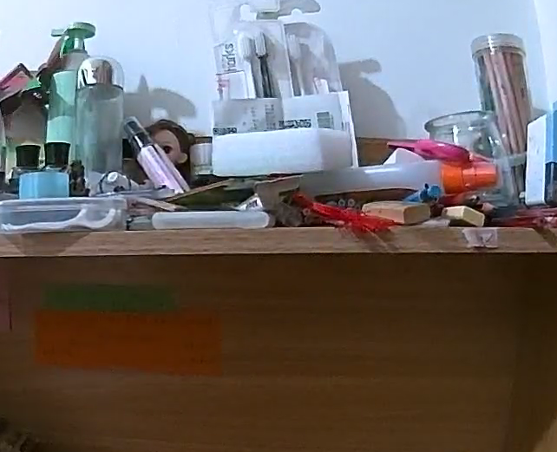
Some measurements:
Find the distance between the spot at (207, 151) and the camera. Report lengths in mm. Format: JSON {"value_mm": 465}
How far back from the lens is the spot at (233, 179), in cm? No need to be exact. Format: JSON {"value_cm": 35}
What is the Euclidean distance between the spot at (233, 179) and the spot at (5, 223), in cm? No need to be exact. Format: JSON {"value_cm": 15}
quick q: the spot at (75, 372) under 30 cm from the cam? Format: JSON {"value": false}
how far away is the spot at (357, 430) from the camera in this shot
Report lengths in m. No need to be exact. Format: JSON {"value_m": 0.52}
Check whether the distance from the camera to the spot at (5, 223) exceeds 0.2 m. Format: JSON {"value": true}
